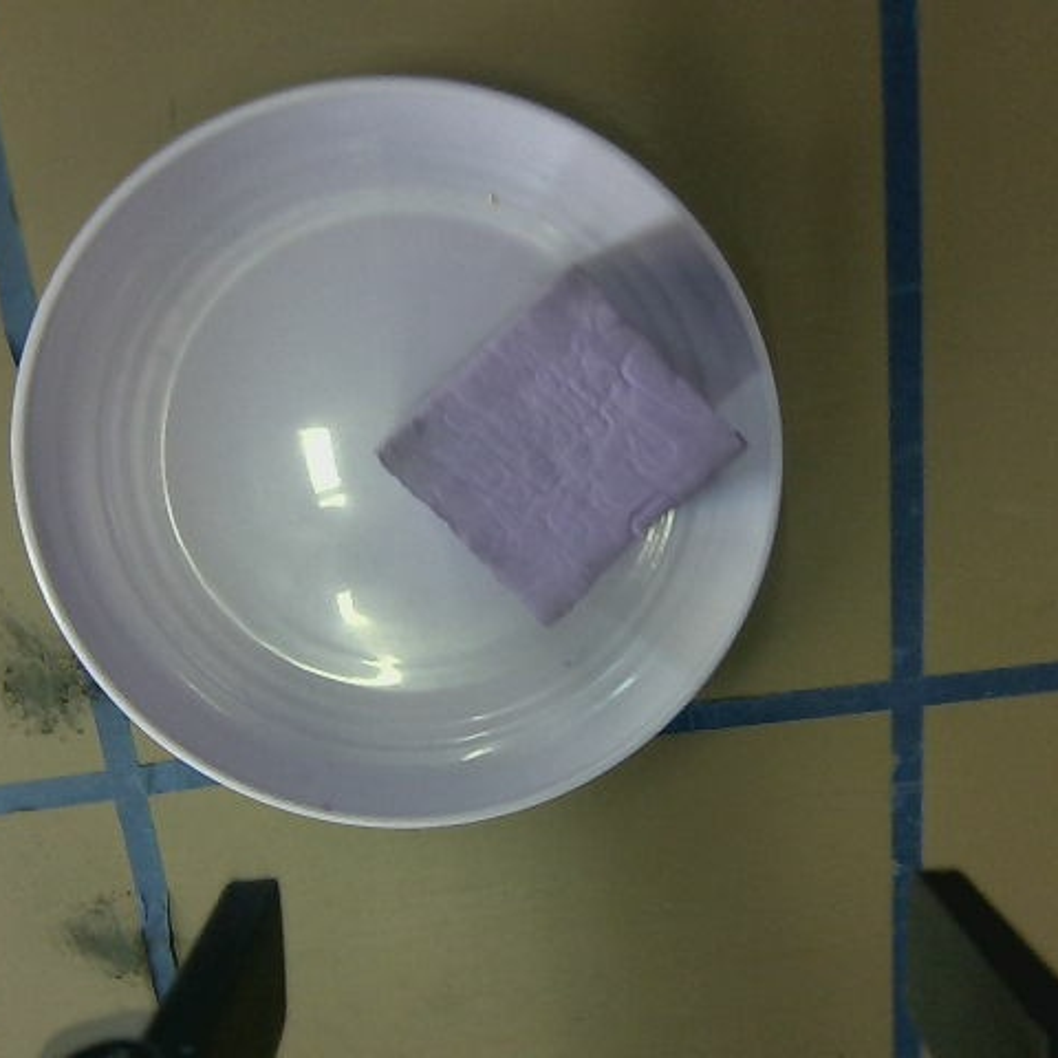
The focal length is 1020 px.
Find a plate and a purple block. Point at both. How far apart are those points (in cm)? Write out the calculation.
Plate: pixel (258, 307), depth ≈ 27.2 cm
Purple block: pixel (567, 439), depth ≈ 22.7 cm
Offset across the image ≈ 8.9 cm
Depth offset = 27.2 − 22.7 = 4.5 cm
Total distance = √(offset across the image² + depth offset²) = √(8.9² + 4.5²) = 10.0 cm
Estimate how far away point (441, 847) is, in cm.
31.9
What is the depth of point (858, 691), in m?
0.31
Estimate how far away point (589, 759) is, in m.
0.29
